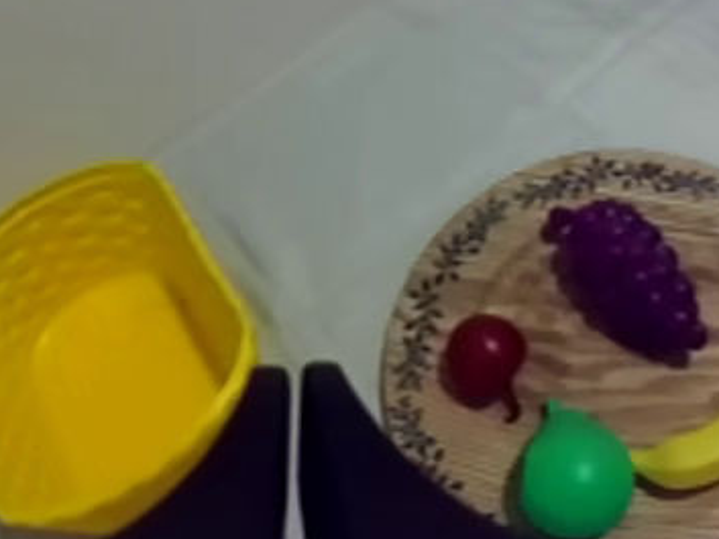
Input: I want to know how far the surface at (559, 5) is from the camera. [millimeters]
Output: 677
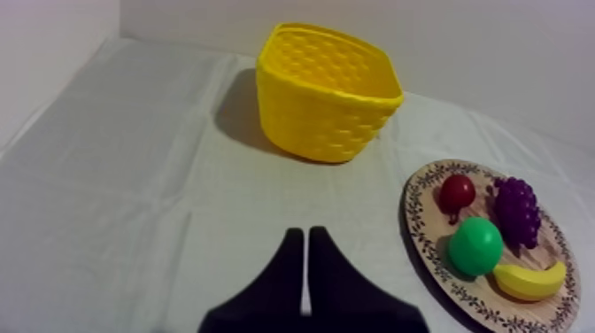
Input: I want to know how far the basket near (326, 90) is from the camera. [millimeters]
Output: 370
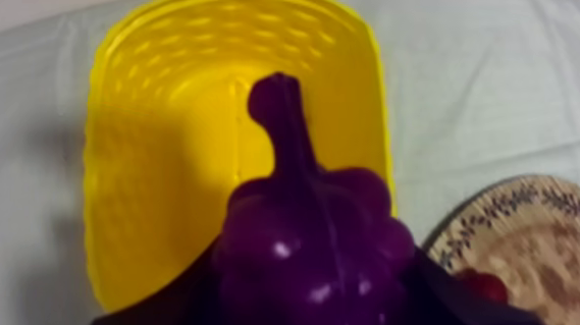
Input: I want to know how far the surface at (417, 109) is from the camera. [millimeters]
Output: 363
